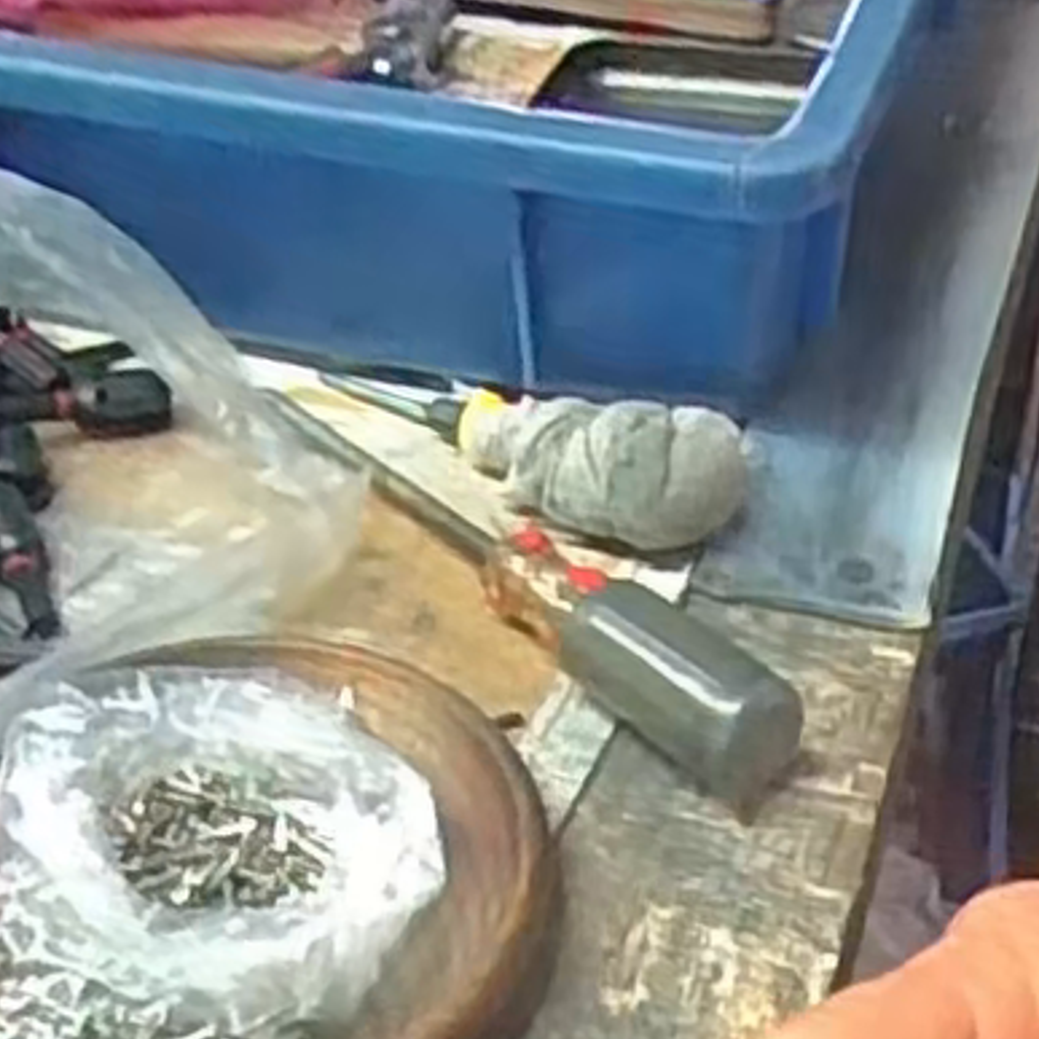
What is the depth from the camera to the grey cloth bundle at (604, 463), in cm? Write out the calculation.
Edge pixels: (456, 447), (753, 463)
True span across the line of sight ≈ 6.6 cm
Span in the image = √((753 − 456)² + (463 − 447)²) = 297 px
Focal length ≈ 1670 px
Depth = focal length × true span ÷ span in the image = 1670 × 6.6 ÷ 297 = 37.1 cm
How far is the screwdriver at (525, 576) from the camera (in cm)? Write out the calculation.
Edge pixels: (269, 393), (791, 776)
True span across the line of sight ≈ 14.0 cm
Span in the image = √((791 − 269)² + (776 − 393)²) = 647 px
Depth = focal length × true span ÷ span in the image = 1670 × 14.0 ÷ 647 = 36.1 cm
